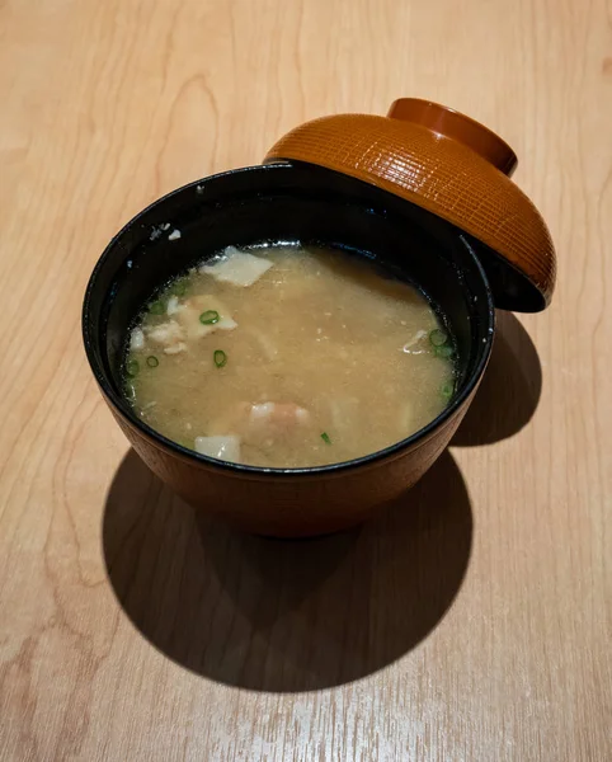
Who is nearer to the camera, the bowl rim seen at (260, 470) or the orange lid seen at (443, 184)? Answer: The bowl rim.
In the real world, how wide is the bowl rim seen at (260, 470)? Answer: Roughly 10.2 centimeters.
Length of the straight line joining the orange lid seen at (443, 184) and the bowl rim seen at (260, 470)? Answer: Roughly 11.3 centimeters.
